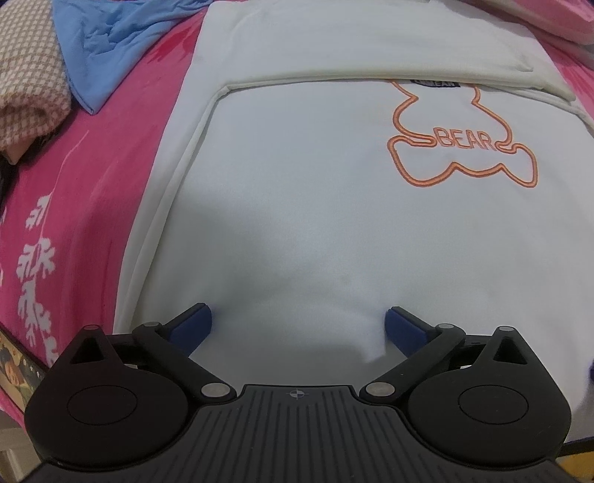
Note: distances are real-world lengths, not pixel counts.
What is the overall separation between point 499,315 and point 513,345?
2.96 inches

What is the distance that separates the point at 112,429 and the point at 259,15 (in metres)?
0.377

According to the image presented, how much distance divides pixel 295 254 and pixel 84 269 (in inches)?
6.38

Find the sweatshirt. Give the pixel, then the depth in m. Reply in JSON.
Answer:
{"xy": [316, 207], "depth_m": 0.161}

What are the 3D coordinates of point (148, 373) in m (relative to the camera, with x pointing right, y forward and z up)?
(-0.043, 0.063, -0.036)

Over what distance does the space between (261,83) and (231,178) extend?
3.80 inches

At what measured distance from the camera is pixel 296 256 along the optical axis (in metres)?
0.152

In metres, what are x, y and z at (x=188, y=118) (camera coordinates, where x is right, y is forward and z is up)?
(-0.088, 0.189, 0.099)

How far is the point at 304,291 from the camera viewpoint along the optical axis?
146mm

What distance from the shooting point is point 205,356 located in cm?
13.8

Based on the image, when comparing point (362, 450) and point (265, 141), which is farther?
point (265, 141)

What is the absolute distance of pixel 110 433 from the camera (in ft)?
0.126

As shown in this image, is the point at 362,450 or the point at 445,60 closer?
the point at 362,450

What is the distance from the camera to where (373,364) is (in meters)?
0.131

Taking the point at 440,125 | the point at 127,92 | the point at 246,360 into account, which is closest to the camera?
the point at 246,360

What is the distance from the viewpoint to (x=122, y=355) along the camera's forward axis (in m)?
0.078

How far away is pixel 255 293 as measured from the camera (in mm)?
148

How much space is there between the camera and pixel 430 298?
0.138m
